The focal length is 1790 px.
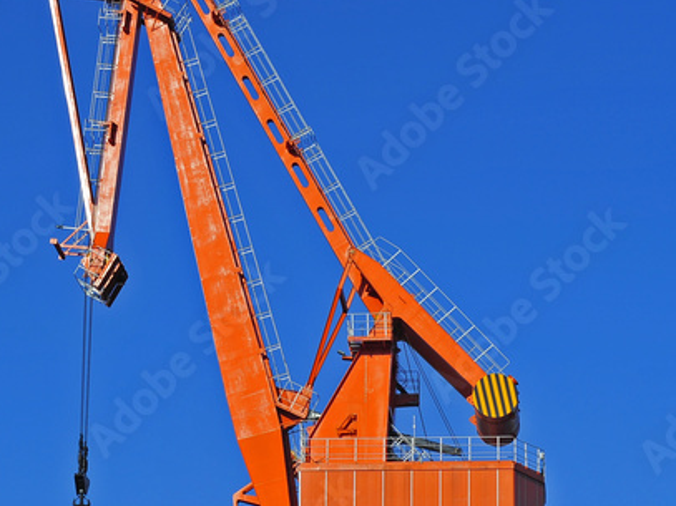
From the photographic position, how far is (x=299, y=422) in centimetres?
7117

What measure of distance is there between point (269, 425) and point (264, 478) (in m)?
2.11

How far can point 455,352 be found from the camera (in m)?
70.7

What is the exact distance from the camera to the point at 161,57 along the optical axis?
2944 inches

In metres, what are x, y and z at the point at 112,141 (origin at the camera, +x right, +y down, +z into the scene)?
(-9.21, -4.52, 73.39)

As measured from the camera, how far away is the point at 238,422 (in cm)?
7136

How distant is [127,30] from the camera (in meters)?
74.8

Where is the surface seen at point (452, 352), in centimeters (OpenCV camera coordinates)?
(453, 394, 7070)

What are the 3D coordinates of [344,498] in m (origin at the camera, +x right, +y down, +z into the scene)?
(0.25, 9.34, 67.70)

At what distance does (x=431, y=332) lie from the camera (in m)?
71.1

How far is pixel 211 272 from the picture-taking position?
237ft

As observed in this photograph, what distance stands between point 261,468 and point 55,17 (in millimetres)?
20640

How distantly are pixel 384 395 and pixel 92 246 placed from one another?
518 inches

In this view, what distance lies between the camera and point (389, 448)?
2760 inches

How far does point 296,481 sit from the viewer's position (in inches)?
2765

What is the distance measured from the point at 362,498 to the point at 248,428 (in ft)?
20.2
